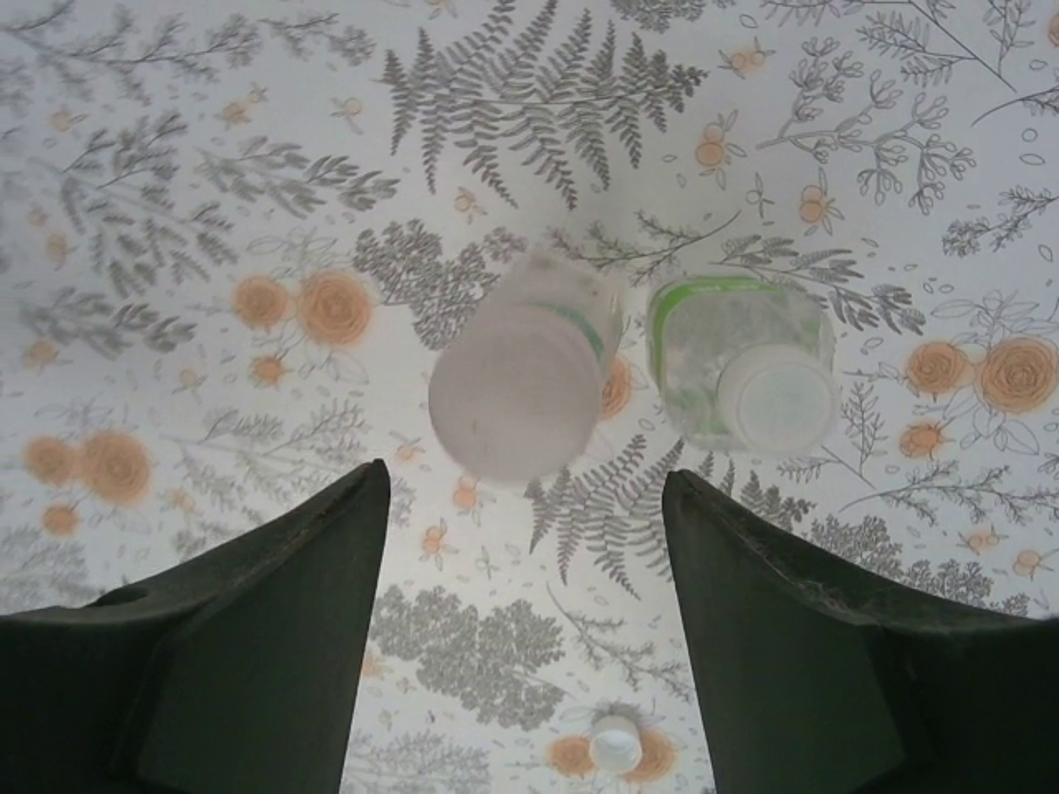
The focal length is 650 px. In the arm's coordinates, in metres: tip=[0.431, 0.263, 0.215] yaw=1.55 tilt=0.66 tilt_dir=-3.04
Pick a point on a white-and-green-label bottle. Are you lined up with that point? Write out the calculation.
White-and-green-label bottle: at (513, 389)
Spot straight below the gripper: (526, 474)
Gap right in the image ≈ -0.002 m
Gap up in the image ≈ 0.020 m
Image right, in the arm's axes = (cos(yaw), sin(yaw)) = (cos(1.55), sin(1.55)) = (0.021, 1.000)
Image up, in the arm's axes = (-sin(yaw), cos(yaw)) = (-1.000, 0.021)
Move = gap right × image right + gap up × image up = -0.002 × (0.021, 1.000) + 0.020 × (-1.000, 0.021) = (-0.020, -0.002) m
New position = tip + move = (0.431, 0.263) + (-0.020, -0.002) = (0.411, 0.261) m
Length of the move = √((-0.020)² + (-0.002)²) = 0.02010 m
Lined up (within 0.02 m)? 0.02010 ≥ 0.02, so no
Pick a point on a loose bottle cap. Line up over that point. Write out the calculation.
Loose bottle cap: at (614, 748)
Spot straight below the gripper: (526, 474)
Gap right in the image ≈ 0.031 m
Gap up in the image ≈ -0.236 m
Image right, in the arm's axes = (cos(yaw), sin(yaw)) = (cos(1.55), sin(1.55)) = (0.021, 1.000)
Image up, in the arm's axes = (-sin(yaw), cos(yaw)) = (-1.000, 0.021)
Move = gap right × image right + gap up × image up = 0.031 × (0.021, 1.000) + (-0.236) × (-1.000, 0.021) = (0.237, 0.026) m
New position = tip + move = (0.431, 0.263) + (0.237, 0.026) = (0.668, 0.289) m
Length of the move = √(0.237² + 0.026²) = 0.238 m
Lined up before moving (within 0.02 m)? 0.238 ≥ 0.02, so no
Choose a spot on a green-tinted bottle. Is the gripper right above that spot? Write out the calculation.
Green-tinted bottle: at (740, 364)
Spot straight below the gripper: (526, 474)
Gap right in the image ≈ 0.058 m
Gap up in the image ≈ 0.018 m
Image right, in the arm's axes = (cos(yaw), sin(yaw)) = (cos(1.55), sin(1.55)) = (0.021, 1.000)
Image up, in the arm's axes = (-sin(yaw), cos(yaw)) = (-1.000, 0.021)
Move = gap right × image right + gap up × image up = 0.058 × (0.021, 1.000) + 0.018 × (-1.000, 0.021) = (-0.017, 0.058) m
New position = tip + move = (0.431, 0.263) + (-0.017, 0.058) = (0.414, 0.321) m
Length of the move = √((-0.017)² + 0.058²) = 0.060 m
Lined up (within 0.02 m)? 0.060 ≥ 0.02, so no
